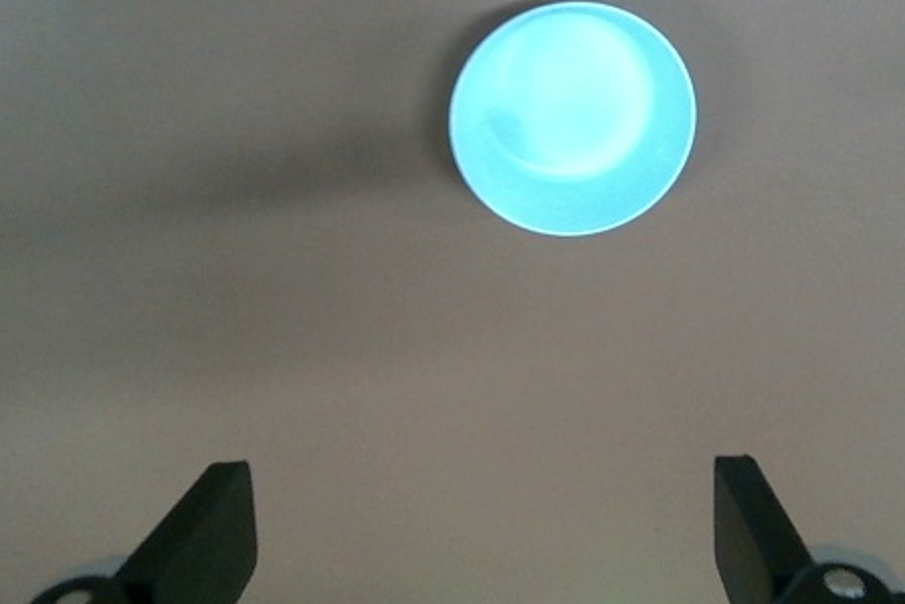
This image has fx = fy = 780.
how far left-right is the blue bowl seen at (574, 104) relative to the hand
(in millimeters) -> 33mm to the right
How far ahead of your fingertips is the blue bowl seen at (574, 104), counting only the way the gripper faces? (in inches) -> Approximately 10.1in
